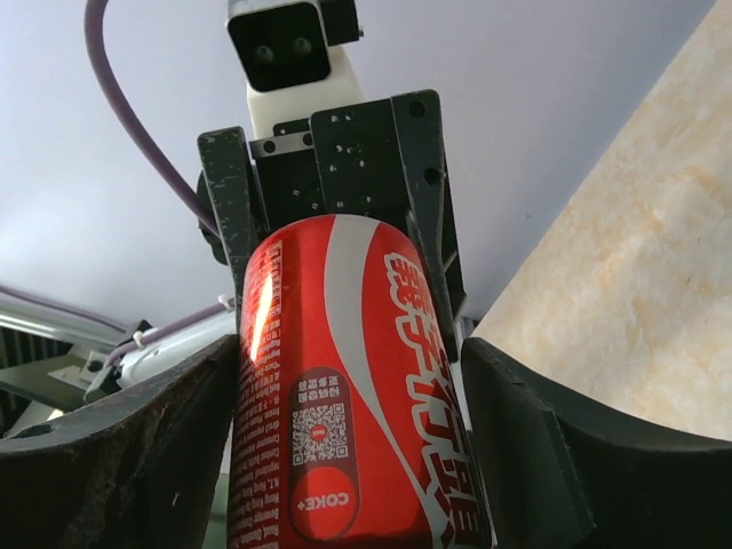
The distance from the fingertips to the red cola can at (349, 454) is 2 in.
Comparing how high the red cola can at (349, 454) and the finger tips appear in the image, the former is lower.
